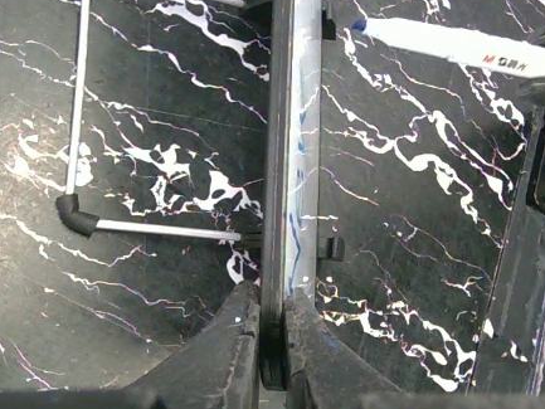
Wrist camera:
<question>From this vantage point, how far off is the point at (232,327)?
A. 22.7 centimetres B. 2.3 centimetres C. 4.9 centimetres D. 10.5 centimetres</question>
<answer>D</answer>
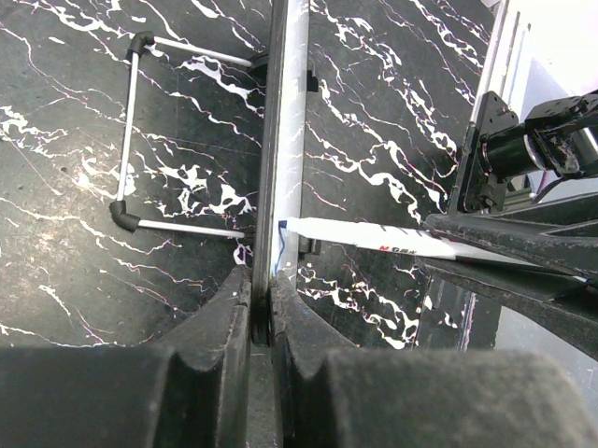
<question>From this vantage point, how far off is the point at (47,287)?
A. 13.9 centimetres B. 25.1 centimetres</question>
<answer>B</answer>
